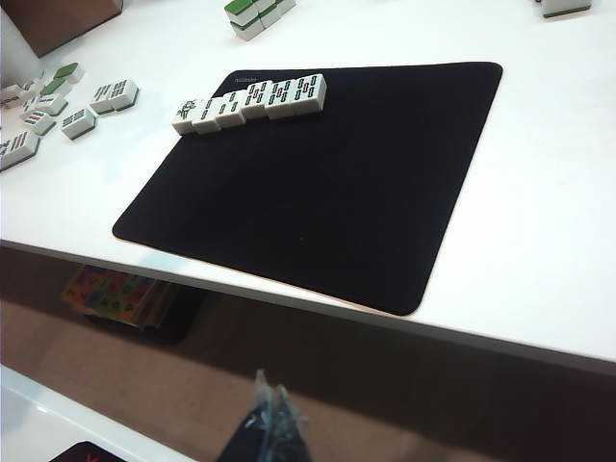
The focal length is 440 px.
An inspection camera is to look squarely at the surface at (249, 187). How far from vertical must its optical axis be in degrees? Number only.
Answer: 0
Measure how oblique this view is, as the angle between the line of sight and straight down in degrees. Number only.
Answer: 42
